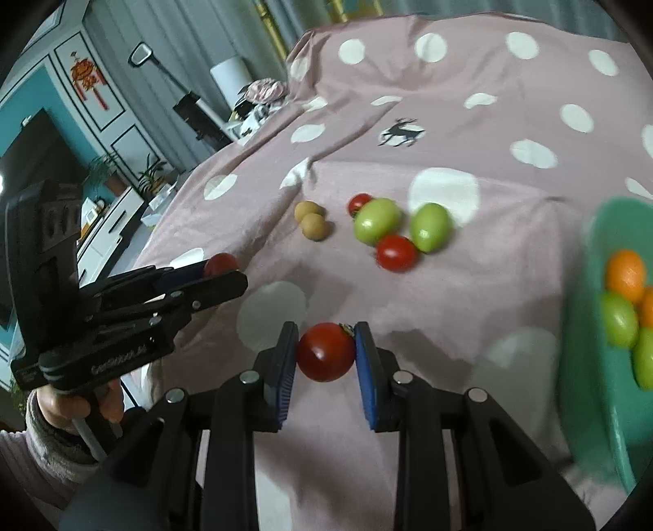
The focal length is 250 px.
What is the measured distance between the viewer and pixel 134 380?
0.703 ft

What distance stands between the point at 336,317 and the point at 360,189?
144 mm

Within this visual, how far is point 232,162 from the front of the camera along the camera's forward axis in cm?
43.9

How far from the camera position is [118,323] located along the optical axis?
0.306 feet

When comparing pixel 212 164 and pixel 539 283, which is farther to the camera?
pixel 212 164

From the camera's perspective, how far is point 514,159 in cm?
22.7

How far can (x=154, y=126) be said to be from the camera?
1.599m

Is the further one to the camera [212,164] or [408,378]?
[212,164]

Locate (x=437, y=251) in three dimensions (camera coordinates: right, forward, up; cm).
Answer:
(9.3, 19.9, 1.3)

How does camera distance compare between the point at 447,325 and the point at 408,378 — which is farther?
the point at 447,325

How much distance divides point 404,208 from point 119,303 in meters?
0.265

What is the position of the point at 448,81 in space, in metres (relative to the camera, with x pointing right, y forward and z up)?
(0.245, 0.361, 0.378)

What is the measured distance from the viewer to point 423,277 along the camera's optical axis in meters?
0.189

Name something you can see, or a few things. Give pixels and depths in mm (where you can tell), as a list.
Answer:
- bowl (588, 326)
- red tomato (326, 352): 108 mm

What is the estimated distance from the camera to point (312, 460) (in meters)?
0.127

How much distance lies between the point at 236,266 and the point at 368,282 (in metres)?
0.105

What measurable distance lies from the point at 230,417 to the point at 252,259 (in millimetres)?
209

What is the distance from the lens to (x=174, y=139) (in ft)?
5.585
